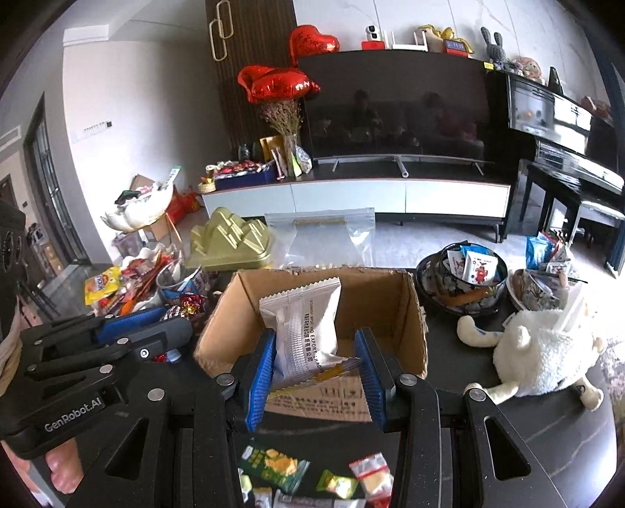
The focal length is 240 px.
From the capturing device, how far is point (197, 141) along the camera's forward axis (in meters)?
2.57

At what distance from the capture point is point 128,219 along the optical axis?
0.38 m

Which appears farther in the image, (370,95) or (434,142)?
(434,142)

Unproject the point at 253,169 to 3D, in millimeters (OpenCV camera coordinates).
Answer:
(-389, -614, 1364)

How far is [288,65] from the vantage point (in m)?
1.11

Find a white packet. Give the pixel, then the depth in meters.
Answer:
[303, 326], 0.108 meters

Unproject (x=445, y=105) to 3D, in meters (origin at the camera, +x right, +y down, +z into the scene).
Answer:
(0.786, -0.997, 1.061)

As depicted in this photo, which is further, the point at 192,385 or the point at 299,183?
the point at 299,183

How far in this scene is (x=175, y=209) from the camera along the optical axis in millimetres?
2194

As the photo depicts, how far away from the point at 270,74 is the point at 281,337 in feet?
4.71

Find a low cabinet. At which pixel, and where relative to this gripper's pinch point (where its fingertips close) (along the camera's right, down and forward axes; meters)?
(352,195), offset (0.198, -0.441, 1.156)

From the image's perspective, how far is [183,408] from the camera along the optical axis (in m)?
0.06

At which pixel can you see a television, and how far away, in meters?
(395, 106), 1.151 meters

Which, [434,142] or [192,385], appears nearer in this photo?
[192,385]

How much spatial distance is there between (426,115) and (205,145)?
9.250 ft

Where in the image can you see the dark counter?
(552, 435)

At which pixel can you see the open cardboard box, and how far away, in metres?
[414, 313], 0.243 metres

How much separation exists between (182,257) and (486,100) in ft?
5.83

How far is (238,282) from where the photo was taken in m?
0.33

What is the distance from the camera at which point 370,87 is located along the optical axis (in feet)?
3.62

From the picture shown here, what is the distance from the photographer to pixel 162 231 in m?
2.04

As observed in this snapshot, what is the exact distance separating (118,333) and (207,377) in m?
0.29

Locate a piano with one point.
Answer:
[563, 129]
